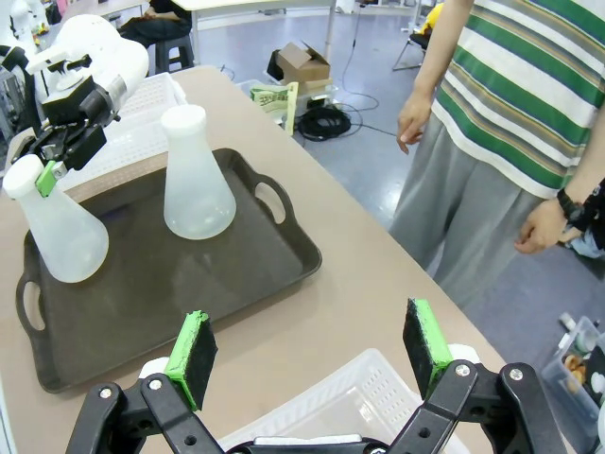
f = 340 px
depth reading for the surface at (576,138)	42.2 cm
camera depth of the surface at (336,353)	37.8 cm
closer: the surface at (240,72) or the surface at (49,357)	the surface at (49,357)
